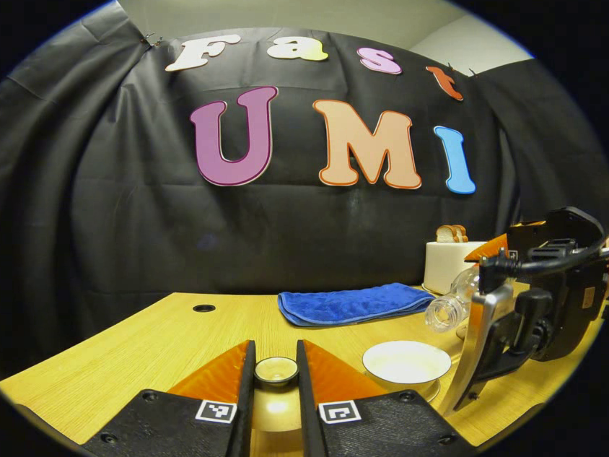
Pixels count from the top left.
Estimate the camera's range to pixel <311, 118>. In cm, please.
Approximately 64.4 cm

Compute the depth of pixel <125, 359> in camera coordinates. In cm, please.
Approximately 18.4 cm

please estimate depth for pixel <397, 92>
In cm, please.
Approximately 69.0 cm

